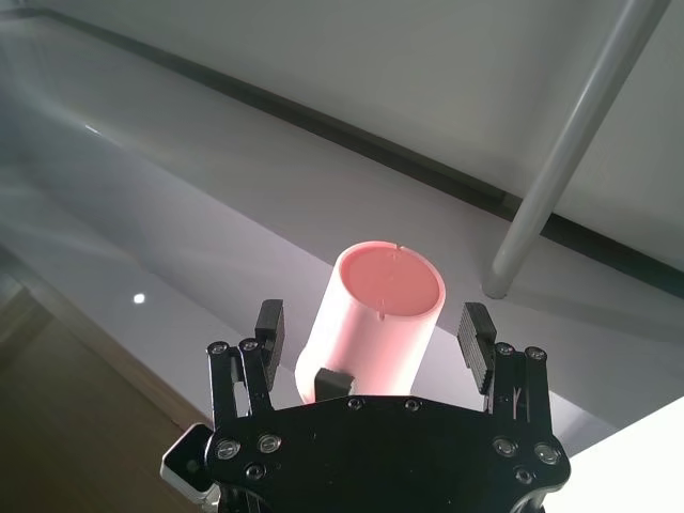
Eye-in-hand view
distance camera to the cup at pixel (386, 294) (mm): 183
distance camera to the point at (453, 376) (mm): 772
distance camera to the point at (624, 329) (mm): 760
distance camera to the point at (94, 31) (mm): 1425
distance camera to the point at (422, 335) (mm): 189
